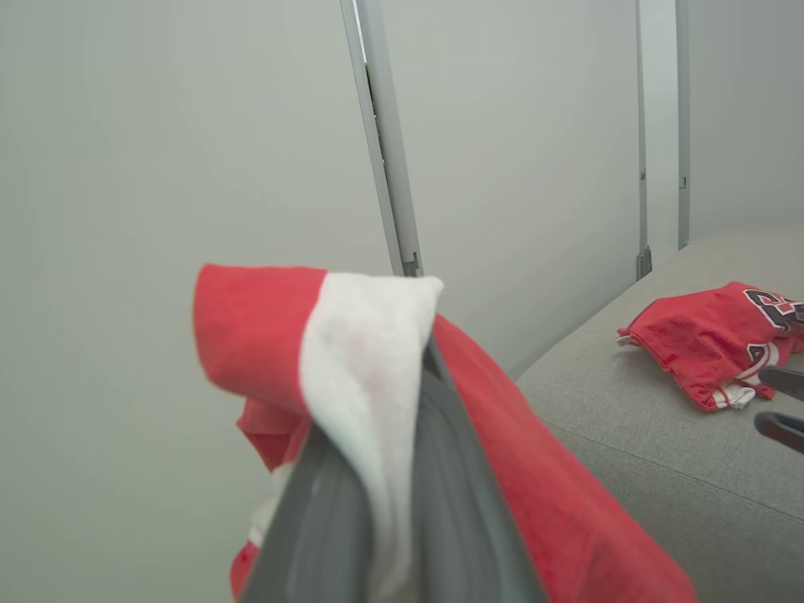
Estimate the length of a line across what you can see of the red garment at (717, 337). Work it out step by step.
Actual size ≈ 14.3 cm
Edges: (677, 383), (760, 289)
Apparent size = √((760 - 677)² + (383 - 289)²) = 125 px
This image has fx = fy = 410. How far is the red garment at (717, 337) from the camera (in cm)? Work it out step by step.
Distance from the camera = focal length × actual size / apparent size = 410 × 14.3 / 125 = 46.9 cm
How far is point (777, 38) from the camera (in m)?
1.07
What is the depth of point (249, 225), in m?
0.58
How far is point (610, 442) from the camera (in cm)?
45.7
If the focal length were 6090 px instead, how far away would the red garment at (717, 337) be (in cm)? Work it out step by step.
Distance from the camera = focal length × actual size / apparent size = 6090 × 14.3 / 125 = 696.7 cm
